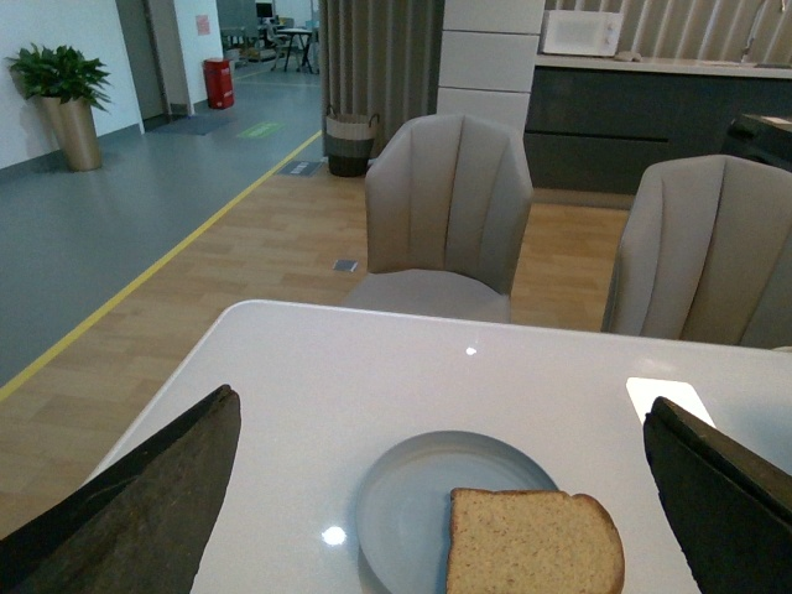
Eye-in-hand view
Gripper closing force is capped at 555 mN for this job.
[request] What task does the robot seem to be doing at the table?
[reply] Handling a slice of bread at a plate
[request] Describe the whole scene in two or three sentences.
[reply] A glossy white table holds a plate with a slice of bread on it, and two dark gripper parts reach in from the left and right edges. Two padded chairs stand on the far side of the table. Behind them are a kitchen counter, a curtain, a potted plant and a grey walkway marked with a yellow line.
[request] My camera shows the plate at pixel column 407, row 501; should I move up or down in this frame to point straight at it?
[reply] I'd say down.
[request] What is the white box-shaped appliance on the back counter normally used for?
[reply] It looks like a microwave, which is used for heating food.
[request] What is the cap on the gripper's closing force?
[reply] 555 mN
